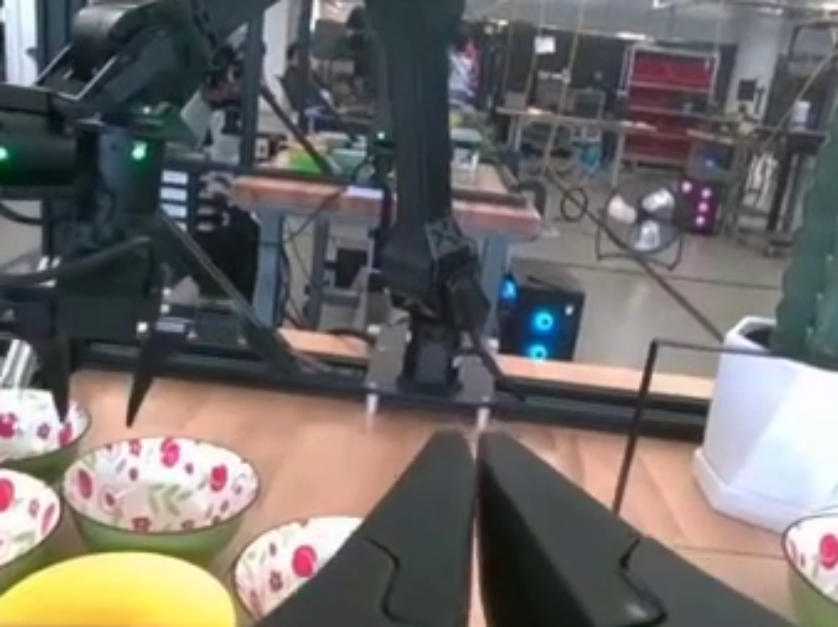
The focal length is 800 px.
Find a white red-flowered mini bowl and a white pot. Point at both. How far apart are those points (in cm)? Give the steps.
White red-flowered mini bowl: at (157, 489), depth ≈ 52.8 cm
White pot: at (802, 420), depth ≈ 58.0 cm
Gap in the image plane ≈ 45.5 cm
Depth gap = 58.0 − 52.8 = 5.2 cm
Distance = √(gap in the image plane² + depth gap²) = √(45.5² + 5.2²) = 45.8 cm
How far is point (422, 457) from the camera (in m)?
0.096
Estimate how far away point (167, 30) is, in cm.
50.2
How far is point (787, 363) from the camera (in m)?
0.572
